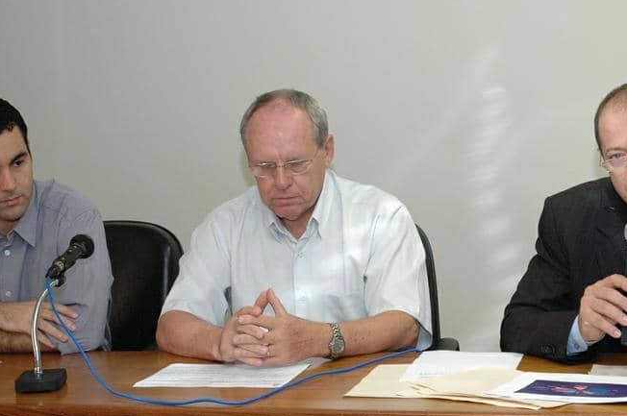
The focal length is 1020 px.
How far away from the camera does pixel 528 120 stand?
3.63 meters

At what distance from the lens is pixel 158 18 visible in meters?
3.98

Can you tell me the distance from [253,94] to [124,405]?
1.95 m

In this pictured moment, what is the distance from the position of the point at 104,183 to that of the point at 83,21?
2.09ft

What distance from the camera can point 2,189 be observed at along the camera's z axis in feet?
10.2

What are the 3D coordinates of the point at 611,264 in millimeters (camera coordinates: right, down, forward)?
(775, 148, 2622)

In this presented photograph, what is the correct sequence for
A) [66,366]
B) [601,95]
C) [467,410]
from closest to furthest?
[467,410] → [66,366] → [601,95]

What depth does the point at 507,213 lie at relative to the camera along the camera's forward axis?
146 inches

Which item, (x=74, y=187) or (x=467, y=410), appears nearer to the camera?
(x=467, y=410)

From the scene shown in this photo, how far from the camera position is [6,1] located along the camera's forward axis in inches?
163

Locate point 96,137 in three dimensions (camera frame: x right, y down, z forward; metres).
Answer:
(-0.85, -0.27, 4.08)

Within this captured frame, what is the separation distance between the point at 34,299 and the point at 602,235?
1.73 m

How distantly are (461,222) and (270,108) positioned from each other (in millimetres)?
1134

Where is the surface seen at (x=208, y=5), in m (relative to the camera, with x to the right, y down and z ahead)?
(-0.40, -0.77, 3.92)

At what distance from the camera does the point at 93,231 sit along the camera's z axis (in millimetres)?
3171

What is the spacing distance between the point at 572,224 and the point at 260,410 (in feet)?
3.56

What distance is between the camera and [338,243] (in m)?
3.00

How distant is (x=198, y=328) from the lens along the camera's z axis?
2.74 meters

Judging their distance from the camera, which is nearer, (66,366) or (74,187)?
(66,366)

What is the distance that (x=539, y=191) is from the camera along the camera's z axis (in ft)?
12.0

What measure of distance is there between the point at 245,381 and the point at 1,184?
1185 millimetres

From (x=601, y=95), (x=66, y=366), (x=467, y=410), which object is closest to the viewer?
(x=467, y=410)

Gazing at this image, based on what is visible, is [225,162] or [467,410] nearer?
[467,410]
